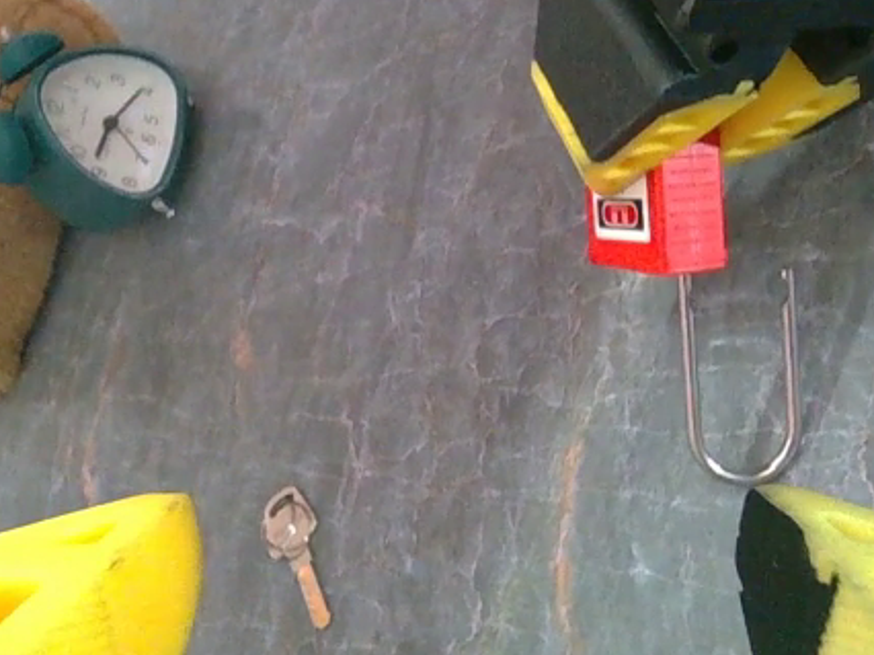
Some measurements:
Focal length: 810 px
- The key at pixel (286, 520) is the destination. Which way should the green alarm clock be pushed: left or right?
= right
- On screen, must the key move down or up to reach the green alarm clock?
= up
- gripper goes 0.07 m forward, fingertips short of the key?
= yes
